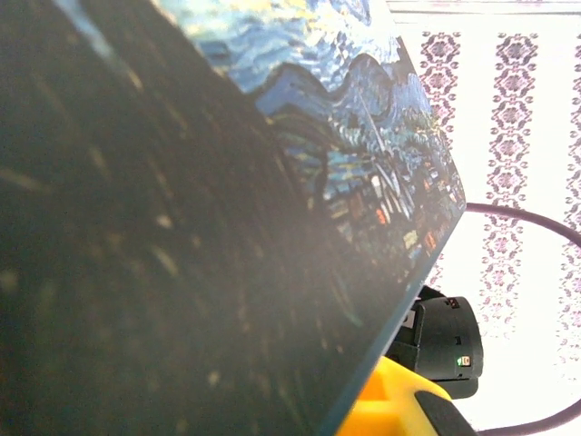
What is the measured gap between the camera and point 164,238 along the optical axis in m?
0.042

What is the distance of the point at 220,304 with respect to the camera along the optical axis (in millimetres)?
45

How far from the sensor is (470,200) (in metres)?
0.654

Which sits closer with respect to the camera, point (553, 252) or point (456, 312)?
point (456, 312)

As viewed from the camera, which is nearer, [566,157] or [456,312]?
[456,312]

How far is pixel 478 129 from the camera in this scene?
0.654 meters

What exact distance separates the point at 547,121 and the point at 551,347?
1.333 ft

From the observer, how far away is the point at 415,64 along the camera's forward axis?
26.54 inches

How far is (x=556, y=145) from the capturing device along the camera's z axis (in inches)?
25.03

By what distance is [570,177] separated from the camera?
63.1 cm

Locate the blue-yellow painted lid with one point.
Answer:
(364, 136)

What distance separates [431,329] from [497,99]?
23.05 inches

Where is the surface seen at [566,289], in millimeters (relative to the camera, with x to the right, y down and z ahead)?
(502, 122, 629)

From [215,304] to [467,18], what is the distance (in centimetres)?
78.8

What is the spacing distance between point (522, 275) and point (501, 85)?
1.145 ft

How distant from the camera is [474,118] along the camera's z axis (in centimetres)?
65.6

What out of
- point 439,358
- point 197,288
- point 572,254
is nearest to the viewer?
point 197,288

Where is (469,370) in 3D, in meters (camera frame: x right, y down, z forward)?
(0.124, 0.100, 0.237)
